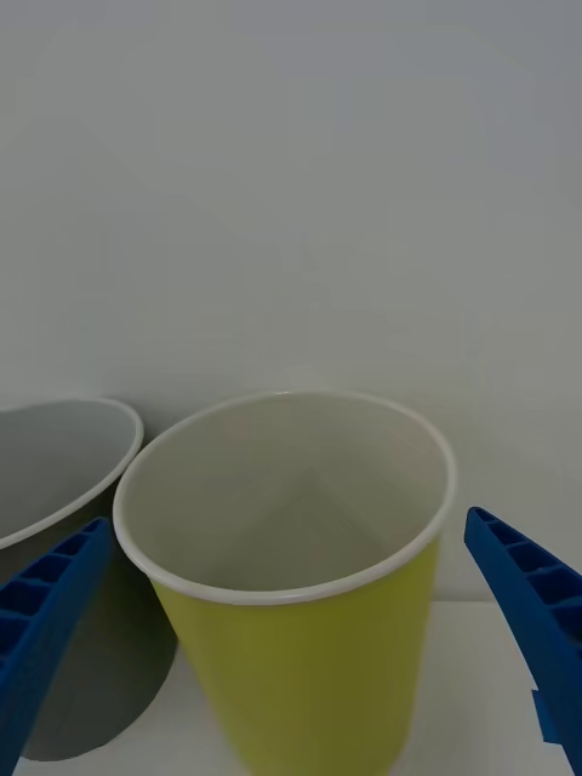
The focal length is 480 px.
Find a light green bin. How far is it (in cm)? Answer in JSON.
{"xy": [304, 679], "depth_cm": 25.0}
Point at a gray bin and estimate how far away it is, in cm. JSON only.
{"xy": [115, 661], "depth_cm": 35.4}
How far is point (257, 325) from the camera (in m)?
0.369
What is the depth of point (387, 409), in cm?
35.1
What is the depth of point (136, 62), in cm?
31.9
